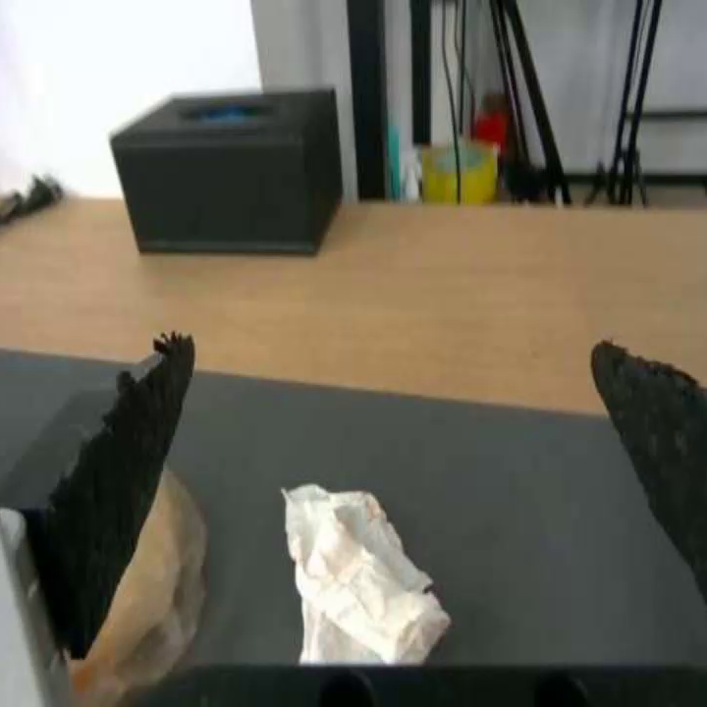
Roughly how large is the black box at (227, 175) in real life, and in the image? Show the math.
Physical size ≈ 22.2 cm
Opposite edges: (120, 181), (340, 170)
Size in pixels = √((340 − 120)² + (181 − 170)²) = 220 px
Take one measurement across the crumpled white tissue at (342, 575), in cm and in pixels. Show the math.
Physical size ≈ 5.7 cm
Opposite edges: (295, 581), (418, 567)
Size in pixels = √((418 − 295)² + (581 − 567)²) = 124 px
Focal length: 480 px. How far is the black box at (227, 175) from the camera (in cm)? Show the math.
Distance from the camera = focal length × physical size ÷ size in pixels = 480 × 22.2 ÷ 220 = 48.4 cm
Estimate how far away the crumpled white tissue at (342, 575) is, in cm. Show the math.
Distance from the camera = focal length × physical size ÷ size in pixels = 480 × 5.7 ÷ 124 = 22.1 cm
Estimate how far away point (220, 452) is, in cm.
30.9
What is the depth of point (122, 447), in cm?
9.1
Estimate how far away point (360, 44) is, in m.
0.608
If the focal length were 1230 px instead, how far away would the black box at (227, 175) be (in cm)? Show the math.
Distance from the camera = focal length × physical size ÷ size in pixels = 1230 × 22.2 ÷ 220 = 124.1 cm
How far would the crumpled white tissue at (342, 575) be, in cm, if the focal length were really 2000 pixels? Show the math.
Distance from the camera = focal length × physical size ÷ size in pixels = 2000 × 5.7 ÷ 124 = 91.9 cm
